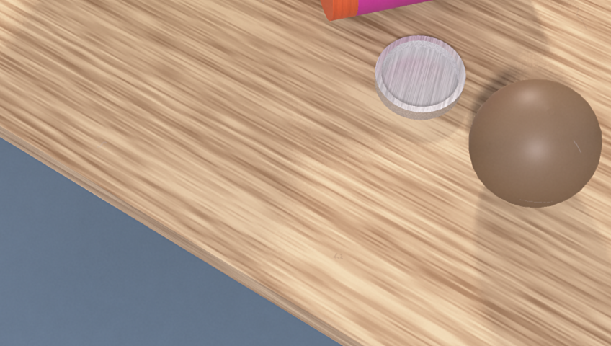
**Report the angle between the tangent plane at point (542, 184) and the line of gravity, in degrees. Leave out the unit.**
27

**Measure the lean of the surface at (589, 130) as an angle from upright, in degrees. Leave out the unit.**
53

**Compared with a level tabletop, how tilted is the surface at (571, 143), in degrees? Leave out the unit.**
35

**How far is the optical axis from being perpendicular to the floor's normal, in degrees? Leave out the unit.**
65

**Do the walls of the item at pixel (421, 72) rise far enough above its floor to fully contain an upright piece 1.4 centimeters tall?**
no

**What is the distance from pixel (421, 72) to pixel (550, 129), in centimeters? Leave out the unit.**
10.8

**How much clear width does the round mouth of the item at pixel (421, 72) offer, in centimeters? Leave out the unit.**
4.5

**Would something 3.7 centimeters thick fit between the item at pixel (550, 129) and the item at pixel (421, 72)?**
no

